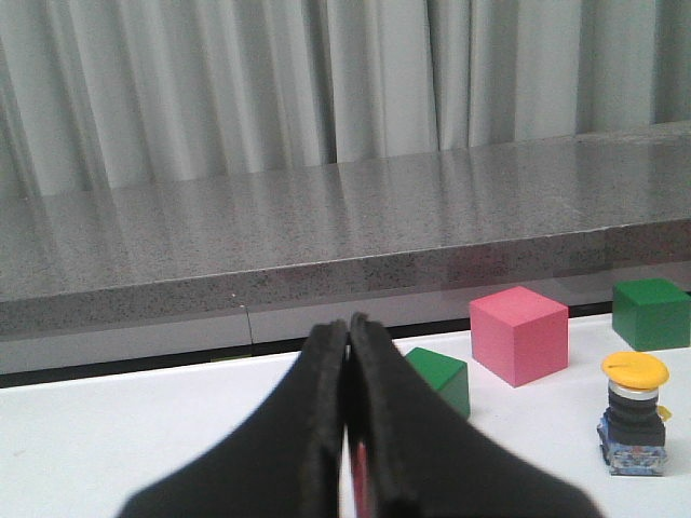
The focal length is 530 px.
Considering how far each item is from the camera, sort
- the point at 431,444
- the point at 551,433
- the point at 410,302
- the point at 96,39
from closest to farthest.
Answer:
1. the point at 431,444
2. the point at 551,433
3. the point at 410,302
4. the point at 96,39

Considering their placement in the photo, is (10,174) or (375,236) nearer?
(375,236)

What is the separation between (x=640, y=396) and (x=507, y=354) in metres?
0.131

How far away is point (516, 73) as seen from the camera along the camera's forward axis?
3.820 ft

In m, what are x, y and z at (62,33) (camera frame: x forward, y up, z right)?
(1.079, 0.407, -0.574)

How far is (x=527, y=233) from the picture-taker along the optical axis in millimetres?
549

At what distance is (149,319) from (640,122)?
108.4 centimetres

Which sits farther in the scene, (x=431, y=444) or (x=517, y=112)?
(x=517, y=112)

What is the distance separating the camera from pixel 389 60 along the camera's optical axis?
3.610 feet

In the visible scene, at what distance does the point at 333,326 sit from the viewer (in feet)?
0.396

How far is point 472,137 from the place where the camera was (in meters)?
1.148

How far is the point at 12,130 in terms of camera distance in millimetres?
1130

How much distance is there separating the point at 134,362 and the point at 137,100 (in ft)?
2.412

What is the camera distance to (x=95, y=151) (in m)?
1.155

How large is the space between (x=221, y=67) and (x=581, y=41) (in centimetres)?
75.0

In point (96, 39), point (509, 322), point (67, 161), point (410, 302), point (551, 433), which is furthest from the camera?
point (67, 161)

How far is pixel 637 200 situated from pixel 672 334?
7.41 inches

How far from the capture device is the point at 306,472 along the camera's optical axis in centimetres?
6.4

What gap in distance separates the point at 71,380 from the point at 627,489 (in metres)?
0.521

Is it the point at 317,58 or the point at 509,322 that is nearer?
the point at 509,322

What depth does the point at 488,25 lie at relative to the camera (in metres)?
1.083

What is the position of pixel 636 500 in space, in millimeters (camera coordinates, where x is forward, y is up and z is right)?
(338, -169, 184)

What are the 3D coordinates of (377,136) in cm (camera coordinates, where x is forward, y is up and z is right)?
(117.7, 21.9, 6.9)
